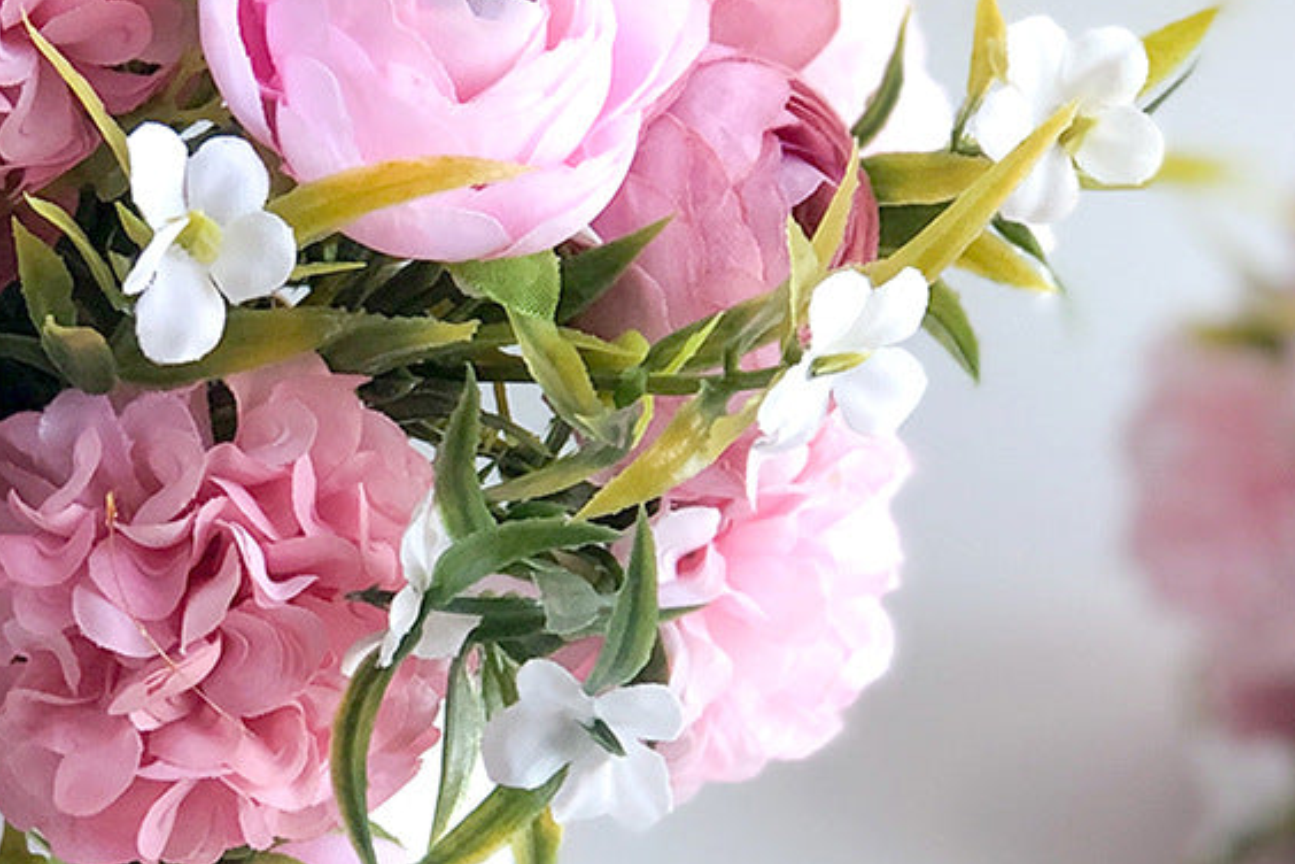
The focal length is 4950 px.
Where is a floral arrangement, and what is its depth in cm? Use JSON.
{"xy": [104, 260], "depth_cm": 53.2}
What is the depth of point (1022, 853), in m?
0.88
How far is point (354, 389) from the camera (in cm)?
54.8
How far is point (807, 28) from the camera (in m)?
0.56
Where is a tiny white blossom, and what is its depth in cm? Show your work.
Position in the image: (198, 237)
Opposite edges: (191, 361), (207, 136)
Span in the image = √((207 − 191)² + (361 − 136)²) = 226 px
Physical span ≈ 2.3 cm
Distance from the camera = focal length × physical span / span in the image = 4950 × 2.3 / 226 = 50.4 cm
